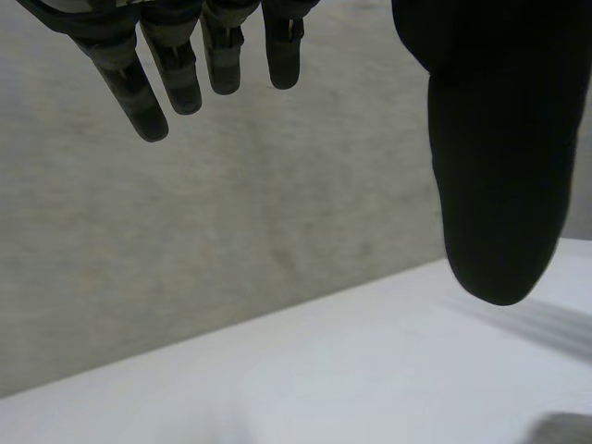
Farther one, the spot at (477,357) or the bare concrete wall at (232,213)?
bare concrete wall at (232,213)

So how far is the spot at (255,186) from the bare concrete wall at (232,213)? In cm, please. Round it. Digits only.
7

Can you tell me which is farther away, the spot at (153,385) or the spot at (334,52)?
spot at (334,52)

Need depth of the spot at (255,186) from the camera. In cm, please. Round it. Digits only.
69

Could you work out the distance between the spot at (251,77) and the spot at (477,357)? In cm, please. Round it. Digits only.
58

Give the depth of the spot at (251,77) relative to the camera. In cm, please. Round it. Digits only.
68

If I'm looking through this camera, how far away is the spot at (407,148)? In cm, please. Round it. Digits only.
80

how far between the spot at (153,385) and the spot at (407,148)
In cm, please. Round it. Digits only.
66

